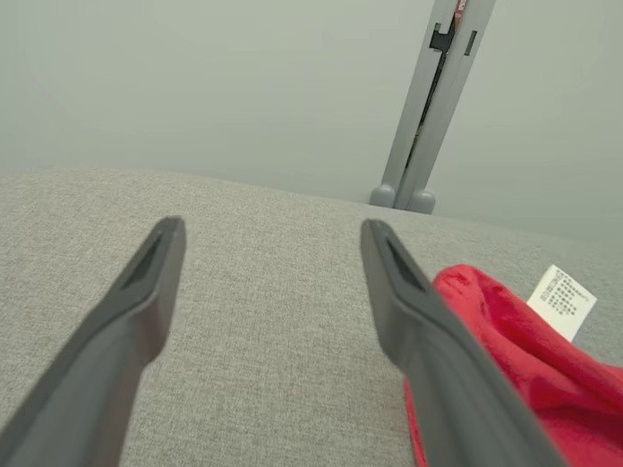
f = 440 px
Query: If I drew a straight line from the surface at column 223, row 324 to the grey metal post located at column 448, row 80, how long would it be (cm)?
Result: 57.0 cm.
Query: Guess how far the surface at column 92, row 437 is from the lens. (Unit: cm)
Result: 5.9 cm.
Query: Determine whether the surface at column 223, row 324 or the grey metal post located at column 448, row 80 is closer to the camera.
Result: The surface at column 223, row 324.
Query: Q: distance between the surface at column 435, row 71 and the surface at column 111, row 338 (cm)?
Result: 68.6 cm.
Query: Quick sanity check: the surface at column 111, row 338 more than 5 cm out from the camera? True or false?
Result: True.
